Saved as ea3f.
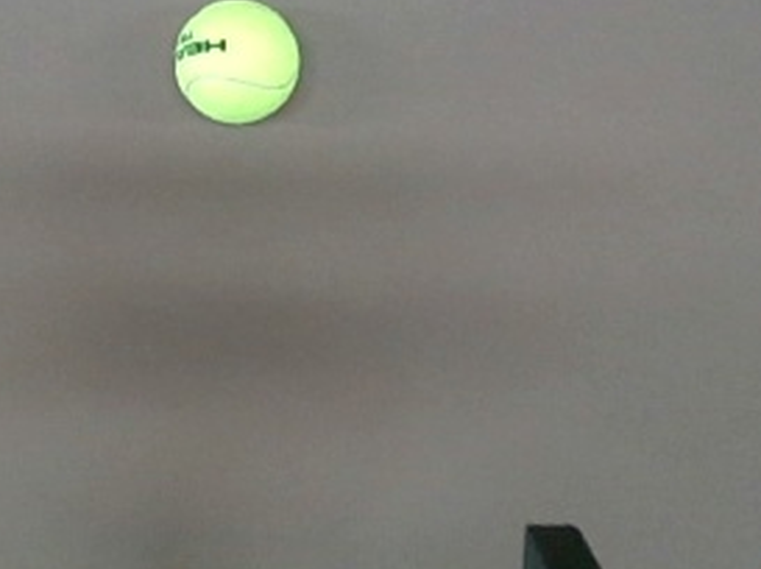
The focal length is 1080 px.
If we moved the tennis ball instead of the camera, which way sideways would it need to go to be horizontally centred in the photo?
Right
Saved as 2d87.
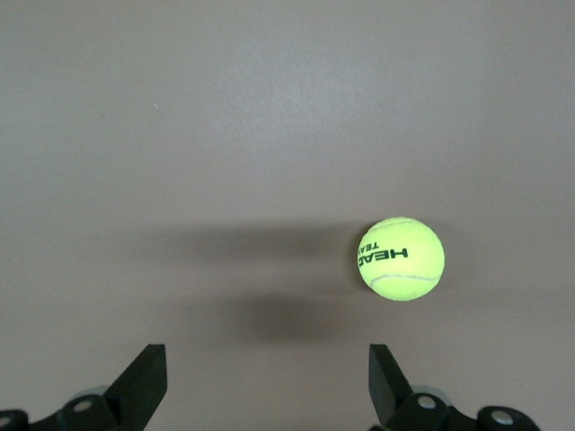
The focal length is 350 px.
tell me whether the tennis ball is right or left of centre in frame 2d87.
Right
